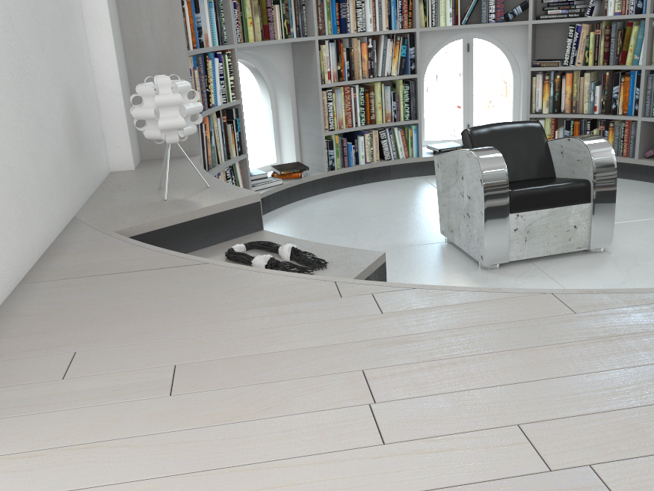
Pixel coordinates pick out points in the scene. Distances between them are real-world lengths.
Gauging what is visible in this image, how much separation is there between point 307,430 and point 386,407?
16cm

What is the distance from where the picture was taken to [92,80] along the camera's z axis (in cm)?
340

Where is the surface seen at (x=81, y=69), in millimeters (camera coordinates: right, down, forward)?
(-1182, -846, 3197)

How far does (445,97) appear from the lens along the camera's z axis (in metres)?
30.7

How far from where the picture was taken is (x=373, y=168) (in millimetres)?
5852

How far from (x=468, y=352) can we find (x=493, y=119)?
103ft

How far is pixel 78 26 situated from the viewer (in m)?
3.21

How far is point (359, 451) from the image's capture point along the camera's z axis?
1.14 meters

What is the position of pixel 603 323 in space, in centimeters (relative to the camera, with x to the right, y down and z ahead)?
(64, 18, 153)

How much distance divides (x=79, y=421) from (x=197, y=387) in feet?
0.77

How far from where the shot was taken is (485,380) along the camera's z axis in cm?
133

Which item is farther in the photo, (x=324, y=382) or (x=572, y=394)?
(x=324, y=382)

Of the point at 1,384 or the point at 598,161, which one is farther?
the point at 598,161

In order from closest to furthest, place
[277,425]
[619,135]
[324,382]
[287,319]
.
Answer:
[277,425] < [324,382] < [287,319] < [619,135]

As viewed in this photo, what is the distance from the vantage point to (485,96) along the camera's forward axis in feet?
102

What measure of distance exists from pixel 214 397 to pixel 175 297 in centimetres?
57

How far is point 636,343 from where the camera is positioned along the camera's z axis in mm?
1428

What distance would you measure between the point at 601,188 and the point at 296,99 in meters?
2.82

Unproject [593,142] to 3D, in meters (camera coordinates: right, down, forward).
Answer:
(1.52, -0.58, 3.75)

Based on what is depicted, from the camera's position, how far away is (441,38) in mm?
5958

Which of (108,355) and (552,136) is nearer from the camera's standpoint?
(108,355)

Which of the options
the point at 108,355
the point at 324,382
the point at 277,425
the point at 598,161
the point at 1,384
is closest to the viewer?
the point at 277,425

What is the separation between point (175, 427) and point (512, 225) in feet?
9.18
